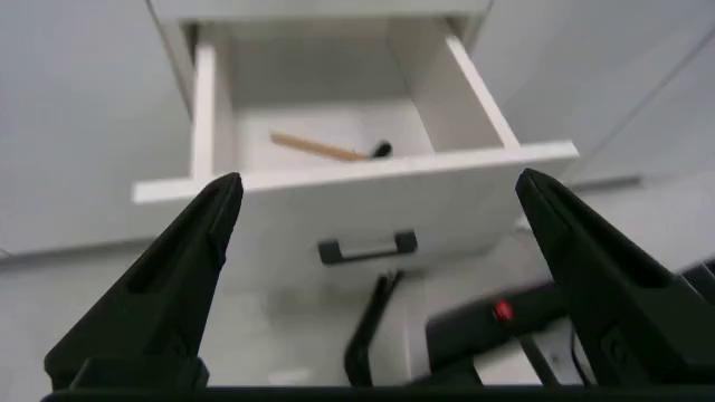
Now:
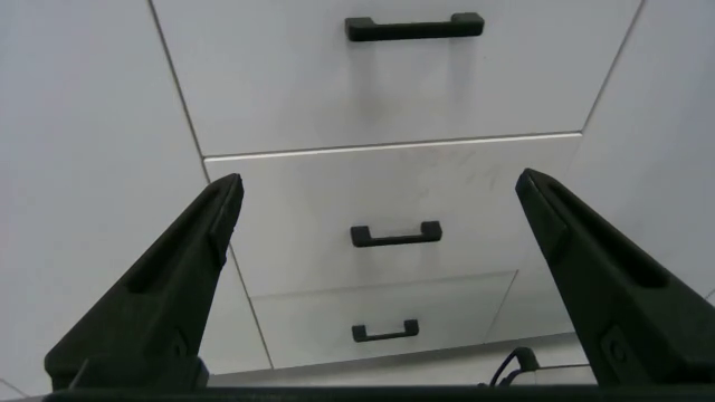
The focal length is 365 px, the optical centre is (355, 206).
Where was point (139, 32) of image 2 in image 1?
out of view
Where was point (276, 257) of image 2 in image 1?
[233, 132]
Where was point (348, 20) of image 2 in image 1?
out of view
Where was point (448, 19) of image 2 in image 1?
out of view
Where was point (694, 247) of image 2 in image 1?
[573, 128]
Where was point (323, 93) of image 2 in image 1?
out of view
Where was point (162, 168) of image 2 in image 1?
[124, 44]
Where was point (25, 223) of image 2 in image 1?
out of view
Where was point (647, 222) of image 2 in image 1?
[537, 105]
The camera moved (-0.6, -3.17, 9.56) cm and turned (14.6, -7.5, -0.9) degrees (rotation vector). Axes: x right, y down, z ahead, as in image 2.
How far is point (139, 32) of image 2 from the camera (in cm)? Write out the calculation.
Match in image 1: out of view, so can't triangulate
Depth by eye ≈ 25.3 cm
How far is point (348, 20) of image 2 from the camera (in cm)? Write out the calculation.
Match in image 1: out of view, so can't triangulate
Depth by eye ≈ 25.9 cm
